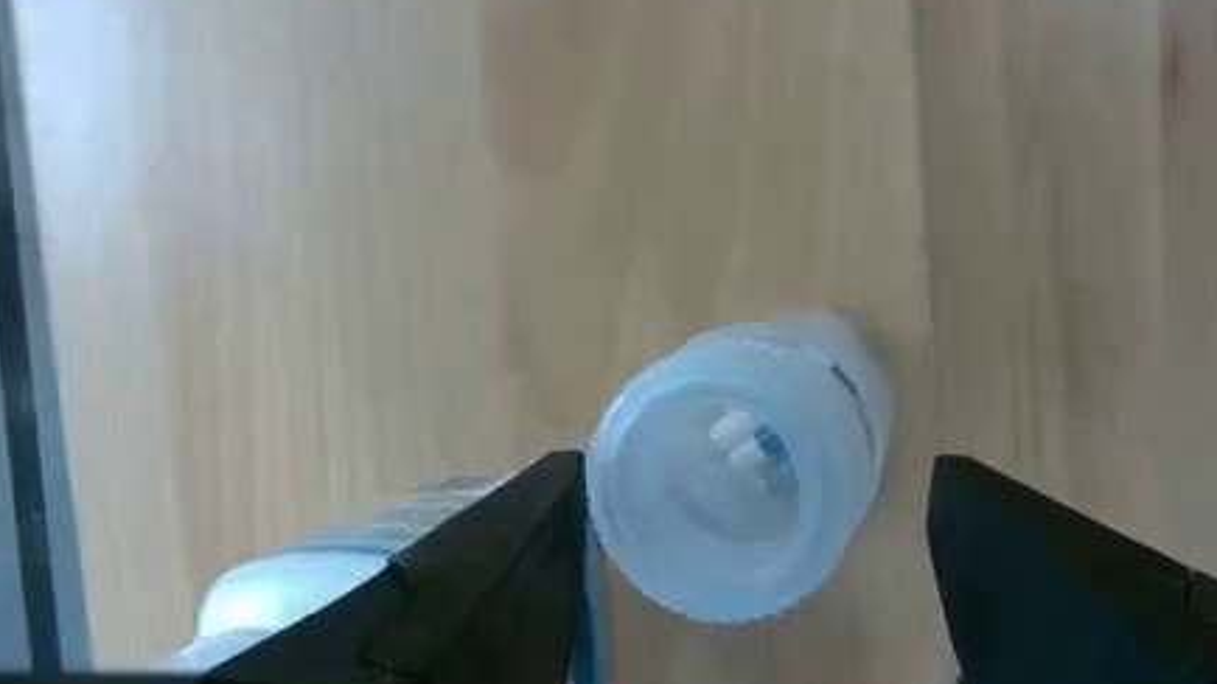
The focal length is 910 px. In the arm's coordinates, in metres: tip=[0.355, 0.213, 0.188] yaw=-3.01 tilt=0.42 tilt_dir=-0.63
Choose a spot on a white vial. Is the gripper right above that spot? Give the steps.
White vial: at (738, 441)
Where the gripper would land: (776, 499)
Offset right in the image ≈ -0.003 m
Offset up in the image ≈ 0.007 m
Image right, in the arm's axes = (cos(yaw), sin(yaw)) = (cos(-3.01), sin(-3.01)) = (-0.991, -0.131)
Image up, in the arm's axes = (-sin(yaw), cos(yaw)) = (0.131, -0.991)
Move = offset right * image right + offset up * image up = -0.003 * (-0.991, -0.131) + 0.007 * (0.131, -0.991) = (0.004, -0.007) m
Target = tip + move = (0.355, 0.213) + (0.004, -0.007) = (0.359, 0.206) m
Length of the move = sqrt(0.004^2 + (-0.007)^2) = 0.008 m
Lined up (within 0.02 m)? 0.008 < 0.02, so yes
